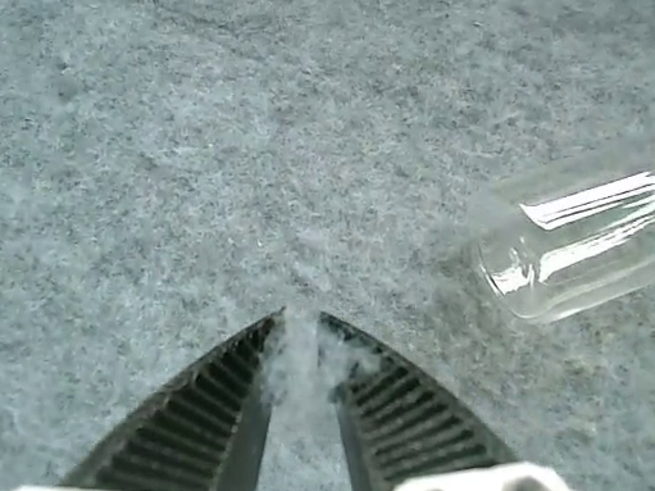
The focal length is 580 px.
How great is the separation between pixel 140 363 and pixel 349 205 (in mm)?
82

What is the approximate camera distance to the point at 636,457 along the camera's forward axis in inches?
6.63

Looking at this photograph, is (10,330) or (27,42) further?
(27,42)

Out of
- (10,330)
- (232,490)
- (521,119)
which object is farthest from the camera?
(521,119)

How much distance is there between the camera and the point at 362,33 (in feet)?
0.713

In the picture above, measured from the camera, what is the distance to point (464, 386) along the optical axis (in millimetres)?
173

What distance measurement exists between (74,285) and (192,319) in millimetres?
39

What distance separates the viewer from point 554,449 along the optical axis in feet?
0.552

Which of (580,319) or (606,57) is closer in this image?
(580,319)

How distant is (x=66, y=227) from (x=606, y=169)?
183mm

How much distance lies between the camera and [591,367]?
177 millimetres

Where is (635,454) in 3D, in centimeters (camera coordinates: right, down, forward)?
(8.8, 6.0, 16.9)

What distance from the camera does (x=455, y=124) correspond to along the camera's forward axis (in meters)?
0.205

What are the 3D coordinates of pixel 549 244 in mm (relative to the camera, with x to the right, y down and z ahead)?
(72, 0, 190)

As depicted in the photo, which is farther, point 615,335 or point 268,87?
point 268,87

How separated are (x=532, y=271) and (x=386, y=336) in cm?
5.2

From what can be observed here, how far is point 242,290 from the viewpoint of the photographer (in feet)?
0.595

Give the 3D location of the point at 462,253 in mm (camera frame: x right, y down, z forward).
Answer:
(44, 2, 188)

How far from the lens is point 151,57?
0.211 metres

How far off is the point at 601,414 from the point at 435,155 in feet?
0.314

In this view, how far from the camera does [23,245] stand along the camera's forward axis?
0.609 ft

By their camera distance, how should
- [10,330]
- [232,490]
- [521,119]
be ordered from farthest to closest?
[521,119], [10,330], [232,490]

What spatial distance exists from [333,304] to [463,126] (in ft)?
0.262
